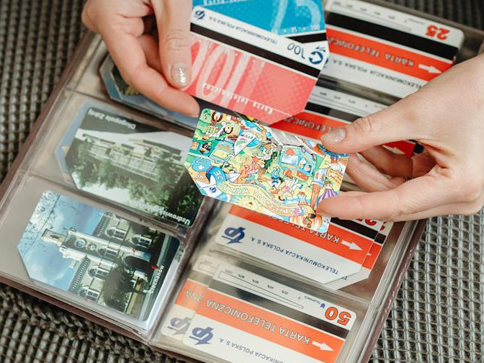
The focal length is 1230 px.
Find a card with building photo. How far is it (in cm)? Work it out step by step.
Pixel: (98, 256)
Edges: (24, 225), (166, 284)
Size in pixels = √((166 − 24)² + (284 − 225)²) = 154 px
True size ≈ 7.6 cm
Depth = focal length × true size ÷ size in pixels = 1230 × 7.6 ÷ 154 = 60.7 cm
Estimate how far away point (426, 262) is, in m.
0.619
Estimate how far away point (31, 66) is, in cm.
65.0
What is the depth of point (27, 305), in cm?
62.1
